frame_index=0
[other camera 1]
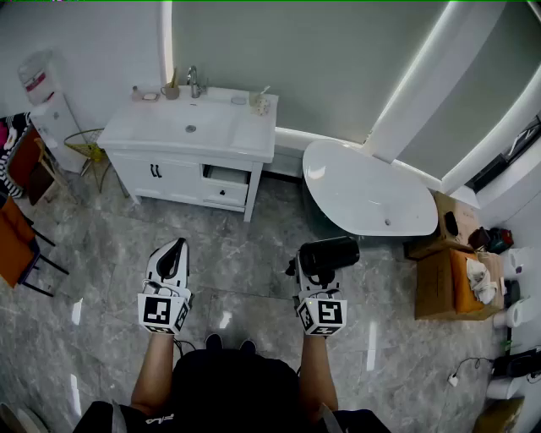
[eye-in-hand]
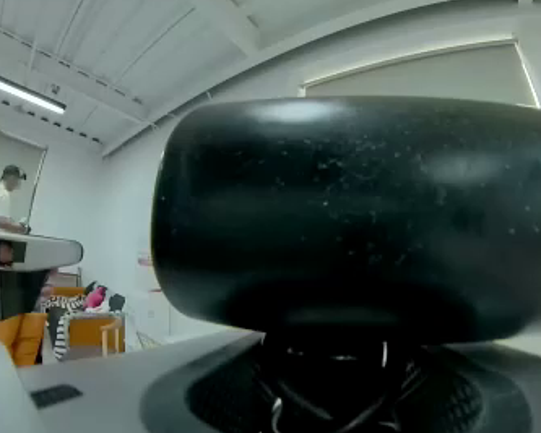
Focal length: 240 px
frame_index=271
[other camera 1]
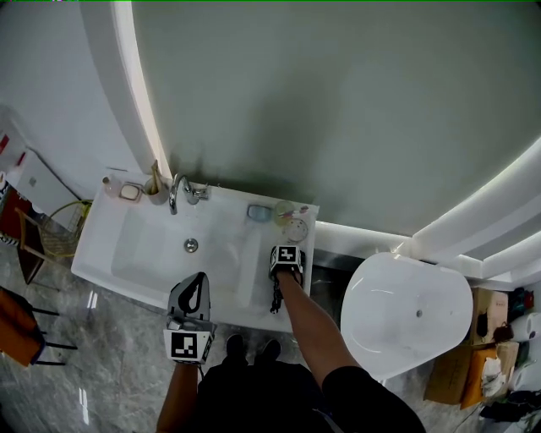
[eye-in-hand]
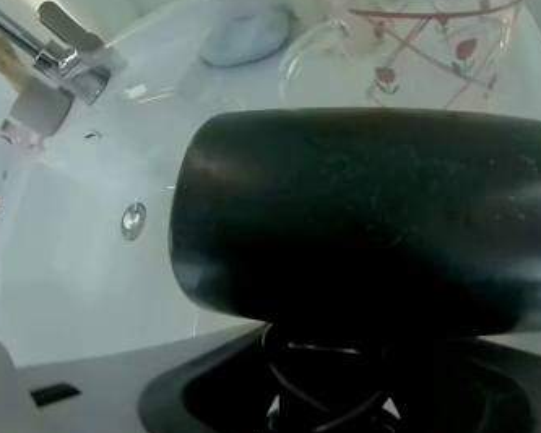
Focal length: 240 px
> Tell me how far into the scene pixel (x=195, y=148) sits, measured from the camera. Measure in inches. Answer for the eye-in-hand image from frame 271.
3.2 inches from the camera.
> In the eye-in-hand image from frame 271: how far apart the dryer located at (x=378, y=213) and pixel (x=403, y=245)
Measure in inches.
~0.4 inches
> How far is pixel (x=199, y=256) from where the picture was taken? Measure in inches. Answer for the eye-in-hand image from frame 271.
Pixel (x=199, y=256) sits about 3.0 inches away.
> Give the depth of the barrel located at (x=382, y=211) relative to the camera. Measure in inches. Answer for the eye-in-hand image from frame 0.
Approximately 2.1 inches.
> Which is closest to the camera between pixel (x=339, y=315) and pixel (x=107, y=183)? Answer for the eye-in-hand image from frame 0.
pixel (x=339, y=315)
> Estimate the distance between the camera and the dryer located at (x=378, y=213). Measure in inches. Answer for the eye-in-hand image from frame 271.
Maybe 2.3 inches.
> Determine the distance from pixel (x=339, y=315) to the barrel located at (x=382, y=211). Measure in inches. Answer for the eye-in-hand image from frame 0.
The distance is about 1.4 inches.
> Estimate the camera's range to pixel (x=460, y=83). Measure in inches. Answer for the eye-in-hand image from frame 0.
It's 42.5 inches away.
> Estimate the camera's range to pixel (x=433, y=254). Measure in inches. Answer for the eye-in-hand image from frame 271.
Its depth is about 2.1 inches.
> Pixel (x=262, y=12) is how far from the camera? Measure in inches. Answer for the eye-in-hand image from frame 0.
It's about 59.6 inches away.
